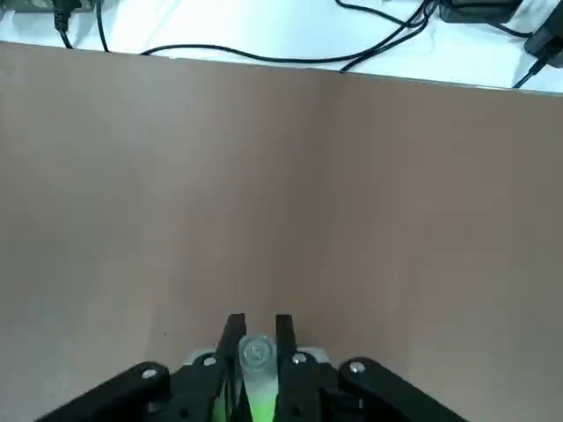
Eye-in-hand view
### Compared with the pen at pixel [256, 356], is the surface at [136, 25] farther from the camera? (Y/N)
Y

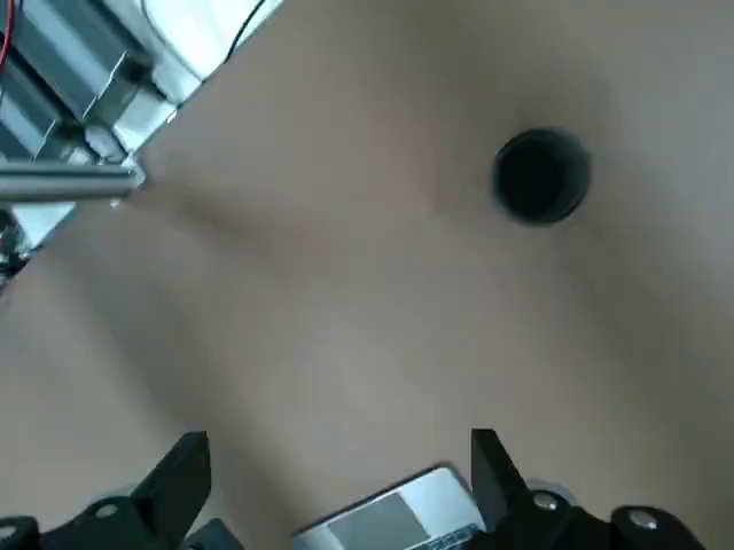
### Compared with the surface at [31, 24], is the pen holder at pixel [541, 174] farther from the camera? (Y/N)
N

